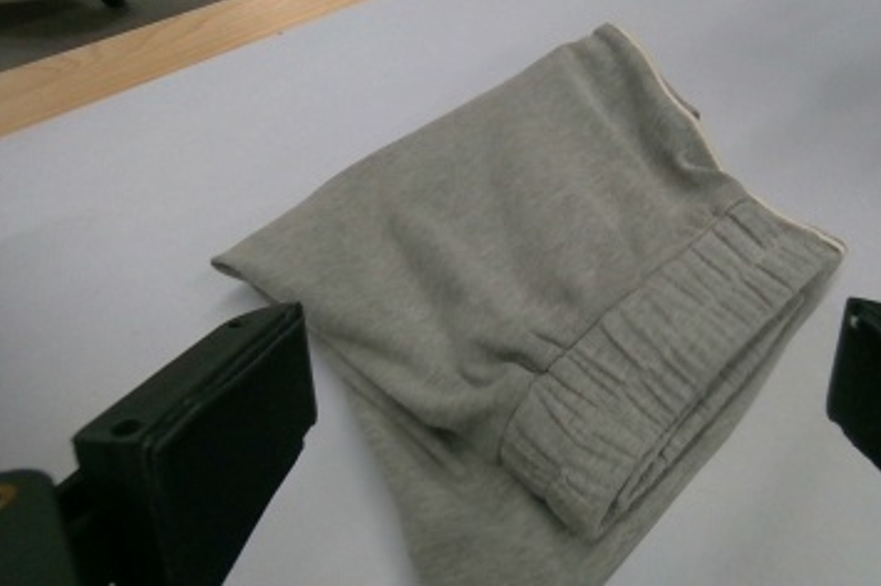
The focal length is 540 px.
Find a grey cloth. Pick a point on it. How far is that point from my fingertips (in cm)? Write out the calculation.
Where the fingertips would meet: at (560, 324), depth ≈ 11.4 cm
Grey cloth: at (554, 289), depth ≈ 20.4 cm
Ahead = object depth − fingertip depth = 20.4 − 11.4 = 9.0 cm
Right of the fingertips ≈ 0.6 cm
Down from the fingertips ≈ -0.7 cm
Straight-line distance = √(ahead² + right² + down²) = √(9.0² + 0.6² + (-0.7)²) = 9.0 cm
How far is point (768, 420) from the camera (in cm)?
21.6
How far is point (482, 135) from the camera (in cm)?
26.4
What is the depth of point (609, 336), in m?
0.19
